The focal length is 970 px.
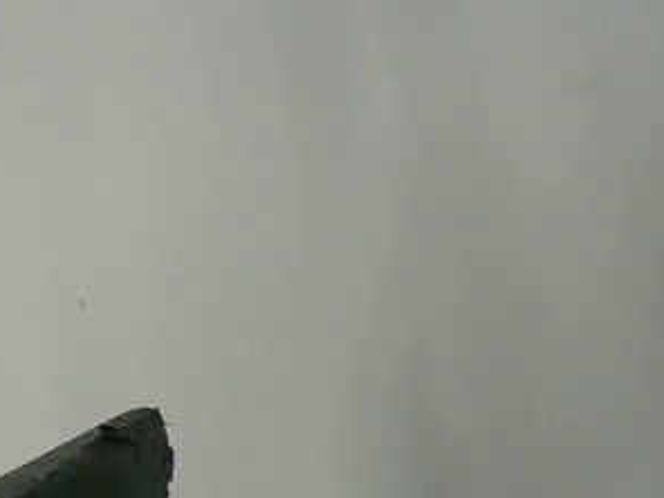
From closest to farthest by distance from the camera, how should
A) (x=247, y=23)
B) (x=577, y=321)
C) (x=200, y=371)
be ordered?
(x=577, y=321) < (x=200, y=371) < (x=247, y=23)

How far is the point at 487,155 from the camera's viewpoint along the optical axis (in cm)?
30.9

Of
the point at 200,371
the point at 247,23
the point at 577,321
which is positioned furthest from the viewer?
the point at 247,23

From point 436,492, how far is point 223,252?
0.373 ft

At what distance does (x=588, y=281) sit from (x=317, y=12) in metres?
0.145

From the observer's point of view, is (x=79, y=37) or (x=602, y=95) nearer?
(x=602, y=95)

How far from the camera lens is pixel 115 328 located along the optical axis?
34.6 cm

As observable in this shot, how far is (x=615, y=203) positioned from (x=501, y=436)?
0.079 m

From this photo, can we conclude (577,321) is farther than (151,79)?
No

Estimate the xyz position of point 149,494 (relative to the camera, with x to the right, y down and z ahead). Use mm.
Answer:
(-26, 36, 142)

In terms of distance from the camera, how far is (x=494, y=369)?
0.935 ft

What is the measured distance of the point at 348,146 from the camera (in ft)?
1.087

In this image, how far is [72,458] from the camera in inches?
4.74

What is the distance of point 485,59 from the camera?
320mm

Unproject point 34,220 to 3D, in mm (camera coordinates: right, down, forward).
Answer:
(-110, -10, 378)

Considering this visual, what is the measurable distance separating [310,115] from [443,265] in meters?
0.077

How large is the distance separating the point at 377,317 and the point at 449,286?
2.5 centimetres

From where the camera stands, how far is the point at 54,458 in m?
0.123

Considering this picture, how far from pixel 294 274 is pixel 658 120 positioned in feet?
0.417

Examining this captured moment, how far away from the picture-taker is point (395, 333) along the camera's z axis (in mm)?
302

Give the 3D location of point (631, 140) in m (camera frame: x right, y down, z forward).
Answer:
(0.093, -0.034, 0.290)

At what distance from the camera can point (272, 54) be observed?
1.173 feet
